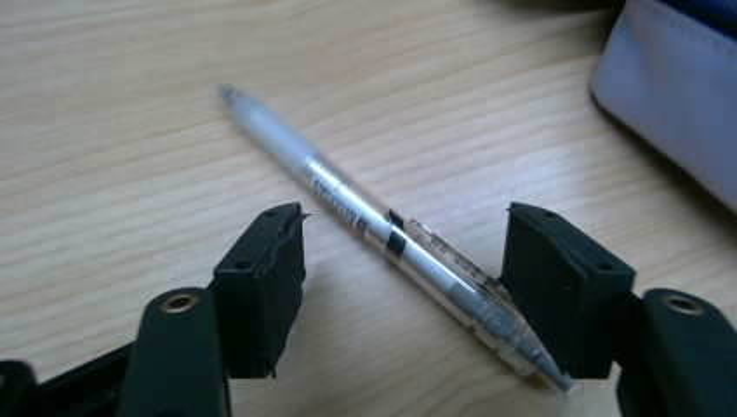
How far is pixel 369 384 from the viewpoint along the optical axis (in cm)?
9.9

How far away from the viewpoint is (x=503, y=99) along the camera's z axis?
0.144 m

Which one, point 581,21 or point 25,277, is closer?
point 25,277

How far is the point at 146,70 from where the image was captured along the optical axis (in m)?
0.158

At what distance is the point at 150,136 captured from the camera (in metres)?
0.141

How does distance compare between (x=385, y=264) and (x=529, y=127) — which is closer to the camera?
(x=385, y=264)

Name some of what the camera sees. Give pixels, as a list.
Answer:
- clear pen [383, 230]

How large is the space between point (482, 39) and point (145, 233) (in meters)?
0.151

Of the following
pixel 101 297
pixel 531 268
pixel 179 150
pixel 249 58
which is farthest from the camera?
pixel 249 58

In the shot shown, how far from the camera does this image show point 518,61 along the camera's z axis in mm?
154

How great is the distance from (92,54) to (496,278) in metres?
0.188

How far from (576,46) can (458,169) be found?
0.274ft

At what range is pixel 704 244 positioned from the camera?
0.115 meters

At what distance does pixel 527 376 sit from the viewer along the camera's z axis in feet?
0.324

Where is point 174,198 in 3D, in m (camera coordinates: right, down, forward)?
(-0.066, -0.003, 0.128)

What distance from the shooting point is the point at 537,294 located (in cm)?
7.9

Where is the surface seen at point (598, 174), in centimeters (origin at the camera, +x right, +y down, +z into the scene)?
(7.8, -1.2, 12.7)

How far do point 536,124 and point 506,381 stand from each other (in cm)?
9.0
